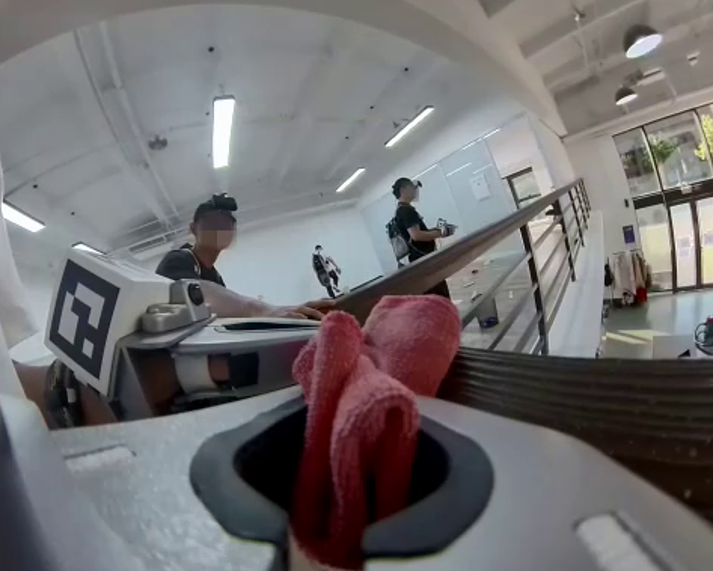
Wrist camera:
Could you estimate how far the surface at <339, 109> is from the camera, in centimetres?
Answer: About 336.7 cm.
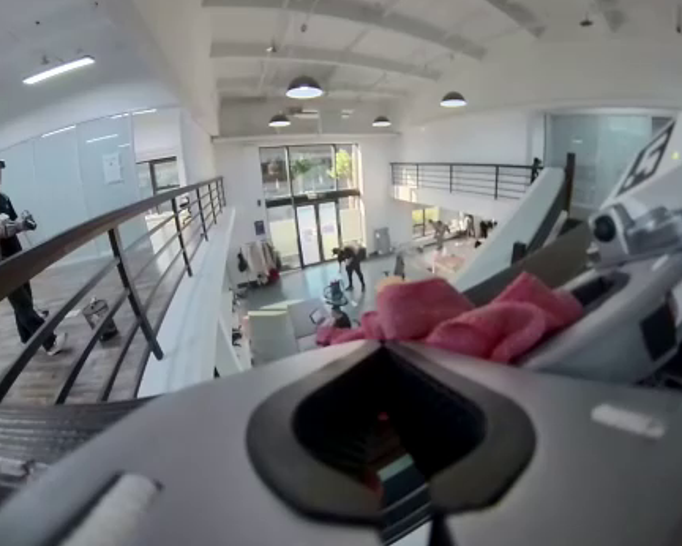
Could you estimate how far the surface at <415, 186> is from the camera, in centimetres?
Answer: About 700.2 cm.
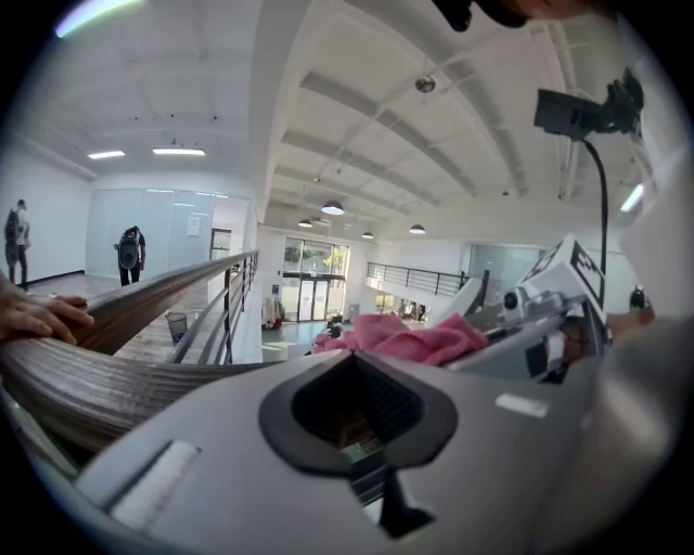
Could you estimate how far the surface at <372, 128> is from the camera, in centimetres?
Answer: About 261.0 cm.
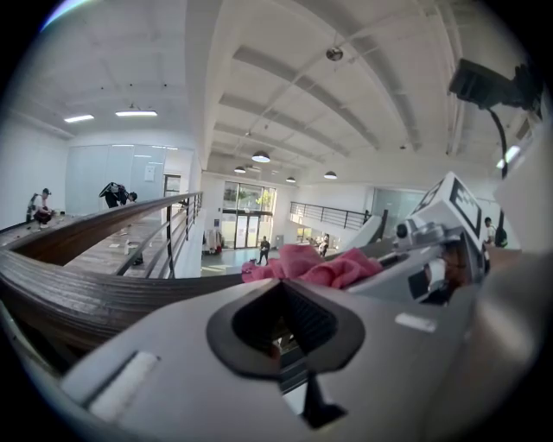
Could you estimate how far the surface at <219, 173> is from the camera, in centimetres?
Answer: About 636.4 cm.
